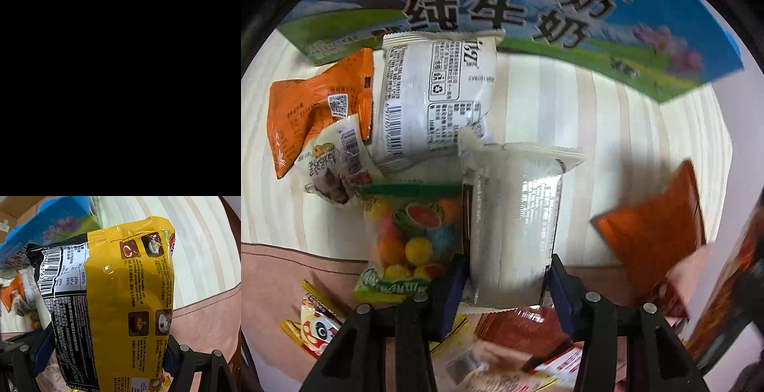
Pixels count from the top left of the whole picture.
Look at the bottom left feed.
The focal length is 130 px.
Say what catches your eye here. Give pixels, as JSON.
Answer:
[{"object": "milk box", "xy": [46, 232]}]

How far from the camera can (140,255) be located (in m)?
0.076

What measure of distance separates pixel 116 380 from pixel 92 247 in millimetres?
99

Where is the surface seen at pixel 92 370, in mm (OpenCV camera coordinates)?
(-19, 57, 82)

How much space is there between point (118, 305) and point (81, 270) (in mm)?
32

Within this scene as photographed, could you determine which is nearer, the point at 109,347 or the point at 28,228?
the point at 109,347

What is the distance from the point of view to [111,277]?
0.241 feet

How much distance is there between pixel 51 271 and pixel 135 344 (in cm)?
7.5

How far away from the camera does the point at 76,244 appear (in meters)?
0.084

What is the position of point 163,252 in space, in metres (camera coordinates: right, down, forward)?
(0.027, -0.026, 0.075)

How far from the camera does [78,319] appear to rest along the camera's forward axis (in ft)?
0.259

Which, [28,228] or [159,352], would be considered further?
[28,228]

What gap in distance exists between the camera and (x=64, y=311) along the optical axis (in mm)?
79

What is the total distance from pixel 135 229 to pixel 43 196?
38.8cm

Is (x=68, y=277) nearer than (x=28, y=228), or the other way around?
(x=68, y=277)

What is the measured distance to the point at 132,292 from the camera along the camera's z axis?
0.244 ft

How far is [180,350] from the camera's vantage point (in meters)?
0.072

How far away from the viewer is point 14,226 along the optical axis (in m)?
0.293
